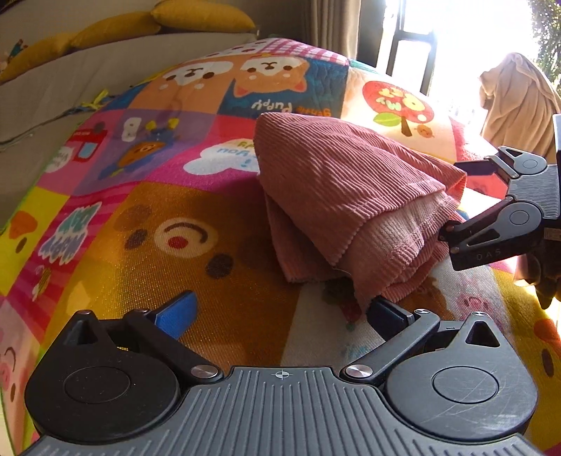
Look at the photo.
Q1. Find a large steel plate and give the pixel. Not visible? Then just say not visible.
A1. not visible

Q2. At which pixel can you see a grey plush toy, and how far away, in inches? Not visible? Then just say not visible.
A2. not visible

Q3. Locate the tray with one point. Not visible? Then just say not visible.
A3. not visible

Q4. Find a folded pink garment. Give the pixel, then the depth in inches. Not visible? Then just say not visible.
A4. (343, 197), 6 inches

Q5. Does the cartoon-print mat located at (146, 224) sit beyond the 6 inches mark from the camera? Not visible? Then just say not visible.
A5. Yes

